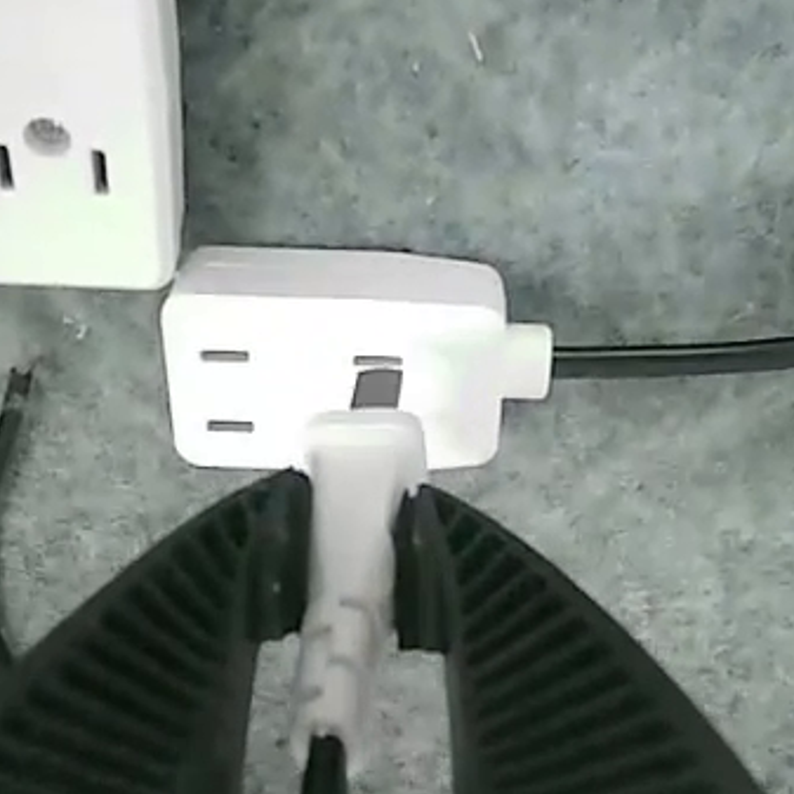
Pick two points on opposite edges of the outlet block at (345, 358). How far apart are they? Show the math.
Physical size ≈ 5.7 cm
Endpoints: (163, 358), (552, 358)
Size in pixels = 552 - 163 = 389 px
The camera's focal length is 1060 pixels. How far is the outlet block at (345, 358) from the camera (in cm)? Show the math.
Depth = focal length * physical size / size in pixels = 1060 * 5.7 / 389 = 15.5 cm
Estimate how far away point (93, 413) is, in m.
0.180
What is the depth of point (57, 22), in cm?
12.6
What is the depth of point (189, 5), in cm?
14.9
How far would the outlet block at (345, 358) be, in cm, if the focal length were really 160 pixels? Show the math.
Depth = focal length * physical size / size in pixels = 160 * 5.7 / 389 = 2.3 cm
